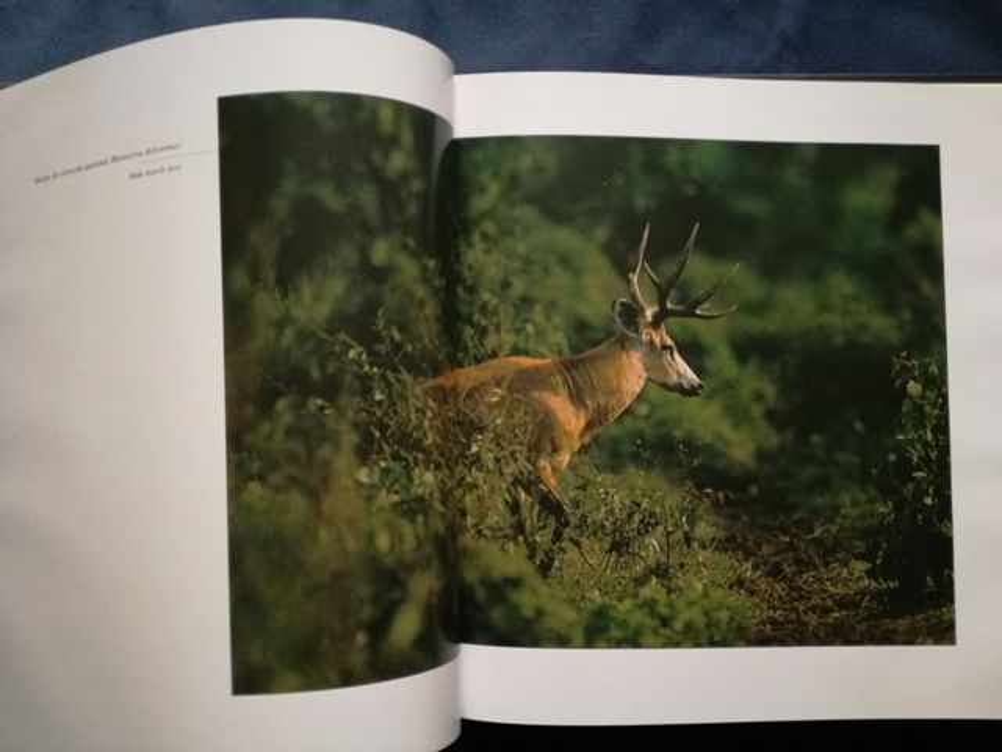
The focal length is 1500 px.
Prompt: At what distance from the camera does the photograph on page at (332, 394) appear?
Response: 58.4 centimeters

